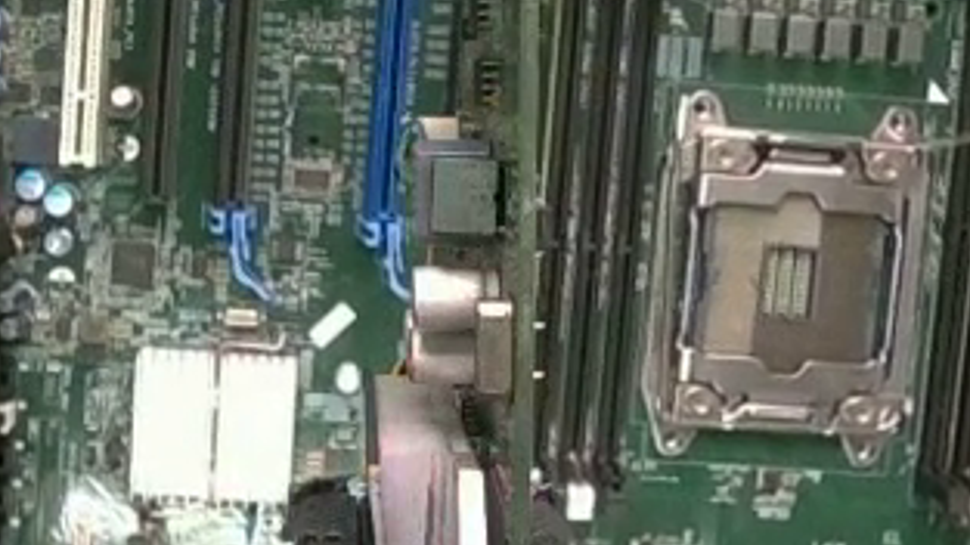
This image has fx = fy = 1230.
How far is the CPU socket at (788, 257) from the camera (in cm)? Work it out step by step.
True size ≈ 8.3 cm
Edges: (775, 431), (798, 134)
Size in pixels = √((798 - 775)² + (431 - 134)²) = 298 px
Depth = focal length × true size / size in pixels = 1230 × 8.3 / 298 = 34.3 cm
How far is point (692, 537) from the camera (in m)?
0.35
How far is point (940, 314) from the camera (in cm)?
34.2
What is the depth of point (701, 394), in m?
0.34
